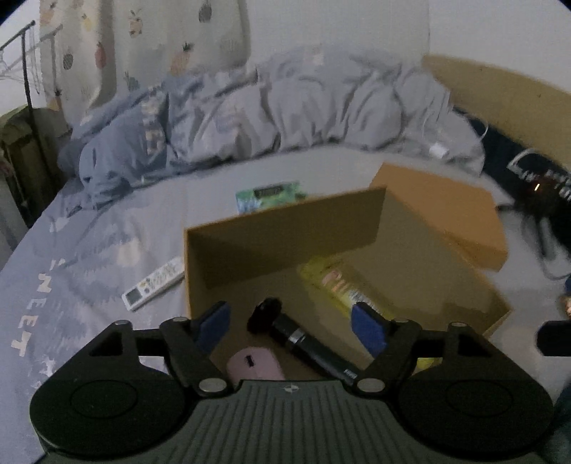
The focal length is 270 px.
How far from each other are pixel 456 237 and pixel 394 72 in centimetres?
89.1

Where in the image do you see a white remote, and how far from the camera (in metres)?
(153, 283), 0.378 metres

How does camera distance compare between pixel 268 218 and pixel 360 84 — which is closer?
pixel 268 218

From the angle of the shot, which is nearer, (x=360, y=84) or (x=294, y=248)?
(x=294, y=248)

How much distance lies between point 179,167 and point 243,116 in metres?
0.240

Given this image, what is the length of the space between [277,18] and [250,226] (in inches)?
46.25

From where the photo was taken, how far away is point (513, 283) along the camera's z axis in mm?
360

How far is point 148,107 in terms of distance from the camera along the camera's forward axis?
2.263ft

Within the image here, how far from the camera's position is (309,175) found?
669 mm

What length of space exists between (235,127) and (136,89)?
0.761m

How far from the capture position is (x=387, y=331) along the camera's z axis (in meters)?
0.106

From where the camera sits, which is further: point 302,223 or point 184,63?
point 184,63

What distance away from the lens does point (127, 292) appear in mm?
366

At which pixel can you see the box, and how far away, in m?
(285, 228), 0.355 m

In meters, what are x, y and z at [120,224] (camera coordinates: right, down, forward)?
(-0.418, -0.049, 0.534)

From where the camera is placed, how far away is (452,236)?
15.58 inches

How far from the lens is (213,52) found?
0.941 meters

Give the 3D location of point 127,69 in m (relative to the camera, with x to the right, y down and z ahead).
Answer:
(-0.801, -0.833, 0.873)

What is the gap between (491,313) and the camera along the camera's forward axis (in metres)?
0.225
